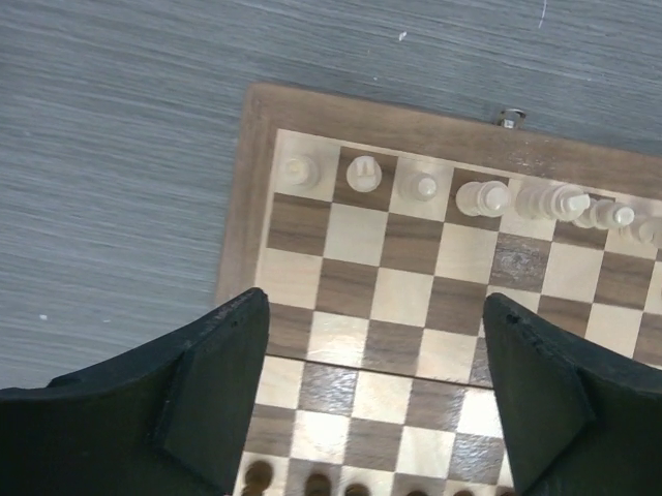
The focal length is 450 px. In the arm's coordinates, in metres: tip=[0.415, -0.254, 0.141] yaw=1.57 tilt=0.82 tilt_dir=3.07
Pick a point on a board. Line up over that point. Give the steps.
Board: at (377, 266)
Where the gripper would land: (363, 273)
Gap right in the picture ≈ 0.008 m
Gap up in the picture ≈ 0.004 m
Picture right, in the arm's axes = (cos(yaw), sin(yaw)) = (cos(1.57), sin(1.57)) = (0.001, 1.000)
Picture up, in the arm's axes = (-sin(yaw), cos(yaw)) = (-1.000, 0.001)
Move = gap right · picture right + gap up · picture up = 0.008 · (0.001, 1.000) + 0.004 · (-1.000, 0.001) = (-0.004, 0.008) m
Goal = tip + move = (0.415, -0.254) + (-0.004, 0.008) = (0.411, -0.246) m
Distance to move = √((-0.004)² + 0.008²) = 0.009 m
Lined up before the move (within 0.02 m)? 0.009 < 0.02, so yes
